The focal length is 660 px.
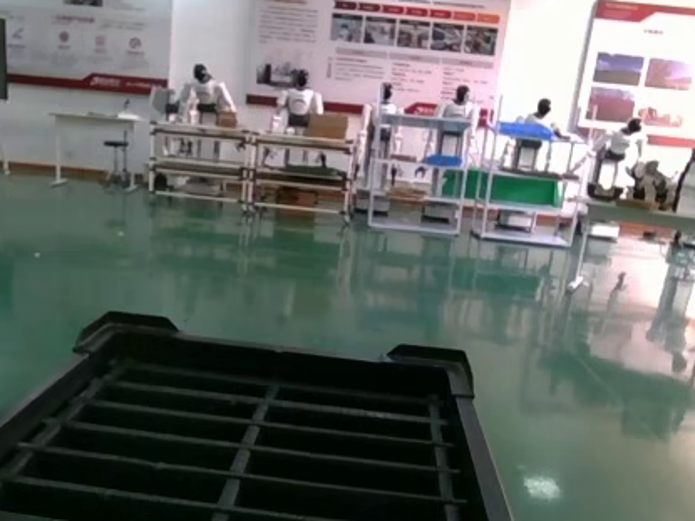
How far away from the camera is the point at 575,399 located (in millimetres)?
2899

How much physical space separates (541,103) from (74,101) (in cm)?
480.8

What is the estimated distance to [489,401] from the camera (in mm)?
2765

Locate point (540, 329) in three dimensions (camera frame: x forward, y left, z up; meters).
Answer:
(3.840, -1.111, -0.403)

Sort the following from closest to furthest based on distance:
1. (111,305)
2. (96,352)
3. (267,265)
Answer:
(96,352), (111,305), (267,265)

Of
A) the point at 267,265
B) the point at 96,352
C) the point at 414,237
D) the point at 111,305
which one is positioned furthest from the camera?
the point at 414,237

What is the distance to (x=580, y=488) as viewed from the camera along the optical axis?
2.159 metres

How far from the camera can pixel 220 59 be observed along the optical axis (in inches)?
268.70

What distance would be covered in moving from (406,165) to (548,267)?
1.884 meters

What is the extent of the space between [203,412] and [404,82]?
6.737 metres

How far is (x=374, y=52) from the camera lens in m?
6.876

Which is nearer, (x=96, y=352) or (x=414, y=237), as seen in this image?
(x=96, y=352)

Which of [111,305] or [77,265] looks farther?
[77,265]

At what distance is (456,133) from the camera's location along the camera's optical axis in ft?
21.680

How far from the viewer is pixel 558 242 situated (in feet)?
21.464

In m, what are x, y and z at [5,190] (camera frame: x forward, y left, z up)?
(6.122, 3.253, 0.670)

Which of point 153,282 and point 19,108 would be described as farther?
point 19,108

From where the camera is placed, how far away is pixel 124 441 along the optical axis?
1.463 ft

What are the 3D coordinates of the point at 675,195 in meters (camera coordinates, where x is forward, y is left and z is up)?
(4.523, -2.189, 0.429)

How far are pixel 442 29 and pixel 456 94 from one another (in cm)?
65.7

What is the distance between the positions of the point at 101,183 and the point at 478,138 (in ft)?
12.942

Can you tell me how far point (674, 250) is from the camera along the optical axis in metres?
6.975

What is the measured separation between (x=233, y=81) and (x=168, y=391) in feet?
22.021
